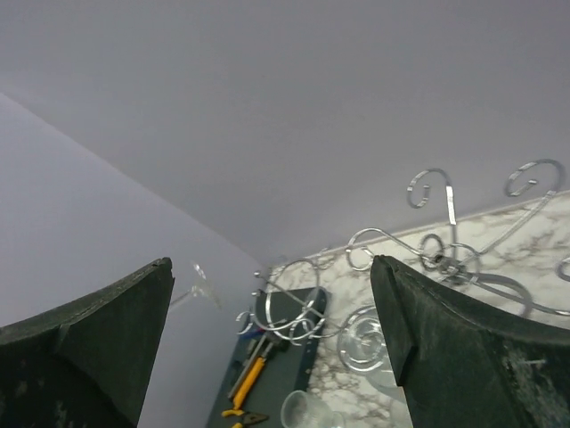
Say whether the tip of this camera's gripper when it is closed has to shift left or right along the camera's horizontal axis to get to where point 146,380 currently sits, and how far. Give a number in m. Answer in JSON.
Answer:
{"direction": "left", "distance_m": 0.043}

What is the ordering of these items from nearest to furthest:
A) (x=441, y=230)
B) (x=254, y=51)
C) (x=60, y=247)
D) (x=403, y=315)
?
(x=403, y=315), (x=254, y=51), (x=441, y=230), (x=60, y=247)

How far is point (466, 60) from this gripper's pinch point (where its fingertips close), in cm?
51.4

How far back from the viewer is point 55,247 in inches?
32.69

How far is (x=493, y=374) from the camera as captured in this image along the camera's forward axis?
0.064 meters

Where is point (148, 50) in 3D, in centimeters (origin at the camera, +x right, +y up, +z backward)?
(-26.4, 31.4, -65.5)

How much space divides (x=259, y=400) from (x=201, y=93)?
69.7cm

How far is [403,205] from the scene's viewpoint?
0.795 m

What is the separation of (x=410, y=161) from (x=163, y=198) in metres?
0.729

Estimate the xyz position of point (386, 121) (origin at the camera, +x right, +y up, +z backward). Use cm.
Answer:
(17.8, 17.2, -63.2)

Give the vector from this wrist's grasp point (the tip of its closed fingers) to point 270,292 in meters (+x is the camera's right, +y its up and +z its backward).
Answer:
(-0.046, -0.205, -0.879)

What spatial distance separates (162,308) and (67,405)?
0.058m

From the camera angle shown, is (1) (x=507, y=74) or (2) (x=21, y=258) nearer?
(1) (x=507, y=74)

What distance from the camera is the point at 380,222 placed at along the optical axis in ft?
2.839

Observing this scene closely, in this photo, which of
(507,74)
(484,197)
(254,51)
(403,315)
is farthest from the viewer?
(484,197)

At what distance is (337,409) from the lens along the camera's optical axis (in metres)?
0.702

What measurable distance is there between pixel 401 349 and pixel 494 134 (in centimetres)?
59.5

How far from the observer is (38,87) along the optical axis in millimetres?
831

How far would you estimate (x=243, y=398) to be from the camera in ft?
2.766

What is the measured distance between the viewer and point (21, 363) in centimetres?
6.6

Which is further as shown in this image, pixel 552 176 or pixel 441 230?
pixel 441 230

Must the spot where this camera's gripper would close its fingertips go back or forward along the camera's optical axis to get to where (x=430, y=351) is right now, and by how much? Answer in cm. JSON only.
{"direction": "back", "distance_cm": 5.6}

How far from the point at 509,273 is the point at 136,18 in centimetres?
79.7

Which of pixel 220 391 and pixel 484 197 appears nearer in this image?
pixel 484 197

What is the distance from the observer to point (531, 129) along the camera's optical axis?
0.563 meters

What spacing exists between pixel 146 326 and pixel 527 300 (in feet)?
2.085

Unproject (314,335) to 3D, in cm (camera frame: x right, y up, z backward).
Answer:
(6.5, -28.6, -83.8)
